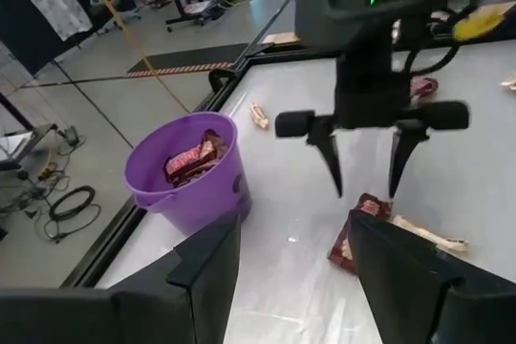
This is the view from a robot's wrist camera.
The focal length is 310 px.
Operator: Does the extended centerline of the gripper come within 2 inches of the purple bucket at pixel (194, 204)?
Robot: Nope.
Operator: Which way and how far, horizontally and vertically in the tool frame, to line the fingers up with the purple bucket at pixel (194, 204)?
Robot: 3.5 inches to the left, 3.5 inches down.
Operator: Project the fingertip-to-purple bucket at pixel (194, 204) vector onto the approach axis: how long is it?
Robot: About 8.2 inches.
